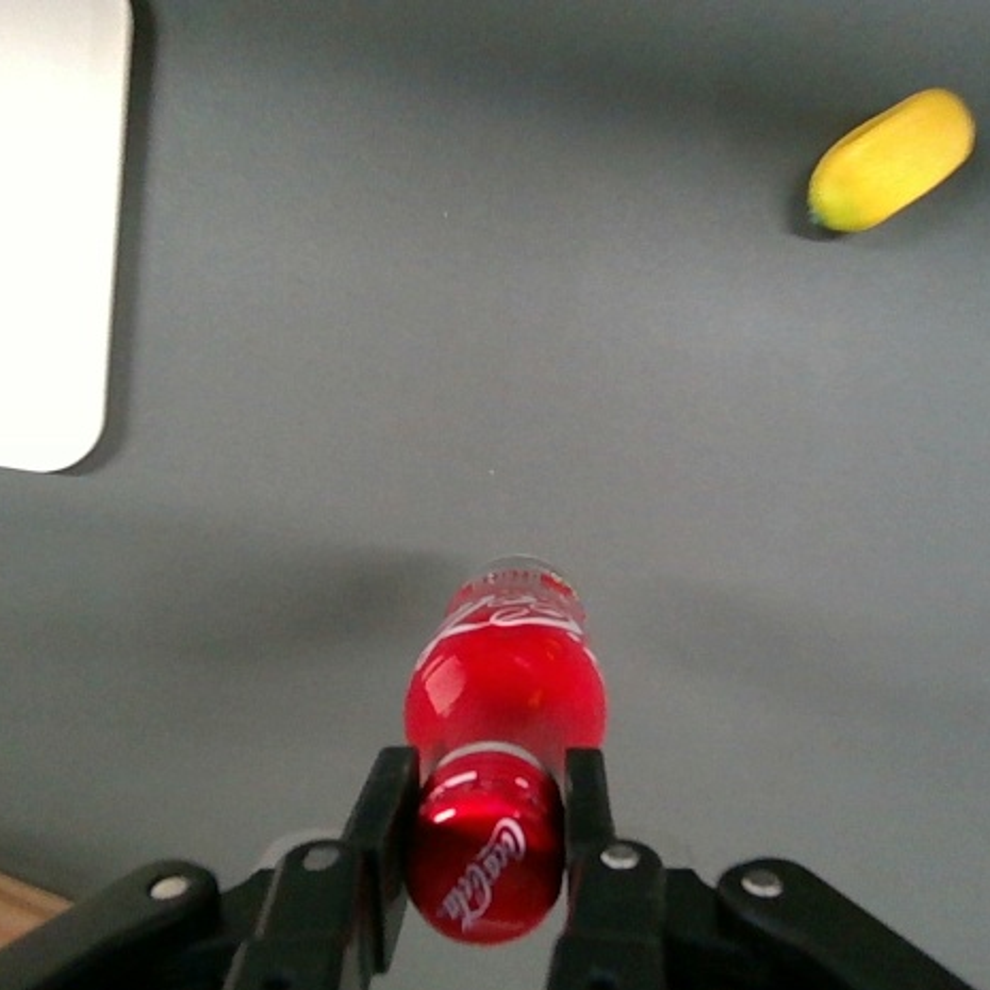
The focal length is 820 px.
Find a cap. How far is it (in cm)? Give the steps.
Position in the image: (486, 852)
Edges: (485, 746), (485, 942)
Apparent span = 942 - 746 = 196 px
Real span ≈ 3.1 cm
Depth = focal length × real span / apparent span = 820 × 3.1 / 196 = 13.0 cm
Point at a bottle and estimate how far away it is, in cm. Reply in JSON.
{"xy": [505, 690], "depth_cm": 17.9}
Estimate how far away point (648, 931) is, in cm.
9.3
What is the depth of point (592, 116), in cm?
42.9
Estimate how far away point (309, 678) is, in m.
0.480
